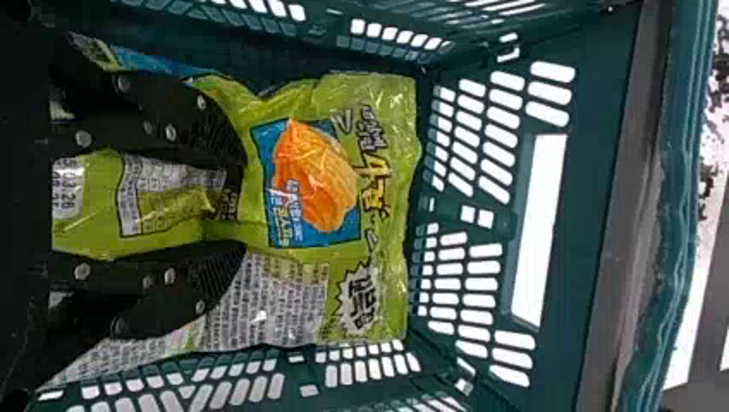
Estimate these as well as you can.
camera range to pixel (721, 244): 1.95 m
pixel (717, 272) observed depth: 1.98 m
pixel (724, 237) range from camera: 1.95 m
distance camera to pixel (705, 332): 2.02 m
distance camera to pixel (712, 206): 1.86 m
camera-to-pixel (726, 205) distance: 1.91 m
